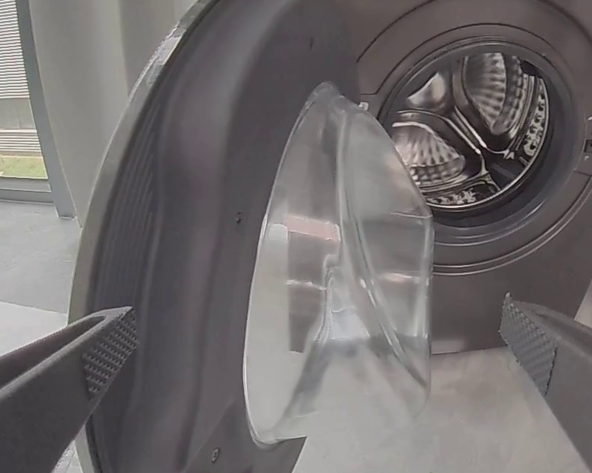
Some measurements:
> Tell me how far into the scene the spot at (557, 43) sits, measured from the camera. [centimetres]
42.5 cm
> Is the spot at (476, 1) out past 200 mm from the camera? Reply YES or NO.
YES
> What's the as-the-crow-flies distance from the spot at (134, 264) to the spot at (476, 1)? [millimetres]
492 mm
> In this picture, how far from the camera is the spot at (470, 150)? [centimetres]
80.9 cm
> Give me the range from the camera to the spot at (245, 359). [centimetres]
20.3 cm
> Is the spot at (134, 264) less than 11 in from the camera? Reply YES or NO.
YES
